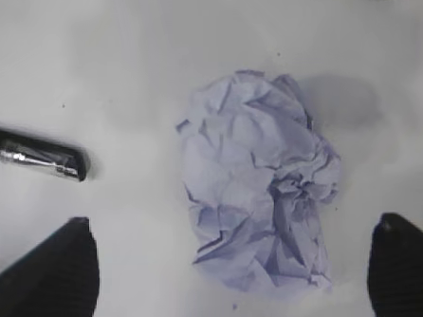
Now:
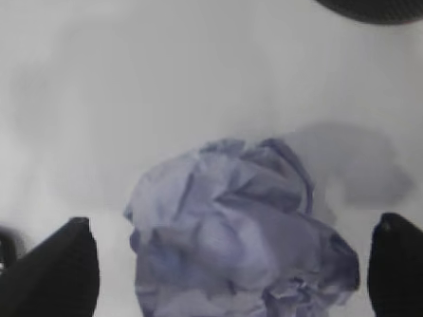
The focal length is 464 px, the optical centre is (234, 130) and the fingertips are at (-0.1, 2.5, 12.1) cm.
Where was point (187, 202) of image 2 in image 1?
[226, 103]
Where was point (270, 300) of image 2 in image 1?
[277, 194]
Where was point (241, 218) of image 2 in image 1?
[262, 114]
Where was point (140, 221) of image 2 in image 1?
[194, 117]
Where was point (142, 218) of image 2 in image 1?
[195, 115]
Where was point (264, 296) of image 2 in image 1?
[272, 190]
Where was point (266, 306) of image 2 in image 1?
[274, 198]
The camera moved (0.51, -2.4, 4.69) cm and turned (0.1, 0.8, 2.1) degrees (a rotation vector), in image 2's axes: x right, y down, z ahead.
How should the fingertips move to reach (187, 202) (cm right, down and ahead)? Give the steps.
Match in image 1: (226, 103)
Lens distortion: small
Corrected for the turn = (226, 103) rotated by (-0.1, -0.8, -2.1) degrees = (219, 104)
Shift in y = 104 - 202 = -98 px
Pixels from centre = 104 - 130 = -26 px
Depth = (focal length * move down - pixels from centre * move ahead) / shift = (464 * (-2.4) - (-26) * 4.69) / (-98) = (-1113.6 - (-121.94)) / (-98) = -991.66 / (-98) = 10.1 cm
Right of the camera = (x - centre x) * depth / focal length = (187 - 234) * 10.1 / 464 = -1.0 cm
Down from the camera = (y - centre y) * depth / focal length = (202 - 130) * 10.1 / 464 = 1.6 cm
Offset = (right, down, depth) - fingertips = (-1.0, 1.6, 10.1) - (-0.1, 2.5, 12.1) = (-0.9, -0.9, -2.0) cm
Would closing now pinch that exact spot? maybe
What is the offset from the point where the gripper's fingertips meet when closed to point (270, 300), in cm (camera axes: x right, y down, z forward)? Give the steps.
Match in image 1: (277, 194)
Lens distortion: small
Corrected for the turn = (277, 194) rotated by (-0.1, -0.8, -2.1) degrees = (273, 193)
Shift in y = 193 - 300 = -107 px
Pixels from centre = 193 - 130 = 63 px
Depth = (focal length * move down - pixels from centre * move ahead) / shift = (464 * (-2.4) - 63 * 4.69) / (-107) = (-1113.6 - 295.47) / (-107) = -1409.07 / (-107) = 13.2 cm
Right of the camera = (x - centre x) * depth / focal length = (270 - 234) * 13.2 / 464 = 1.0 cm
Down from the camera = (y - centre y) * depth / focal length = (300 - 130) * 13.2 / 464 = 4.8 cm
Offset = (right, down, depth) - fingertips = (1.0, 4.8, 13.2) - (-0.1, 2.5, 12.1) = (1.1, 2.3, 1.1) cm
Would closing now pinch that exact spot? no
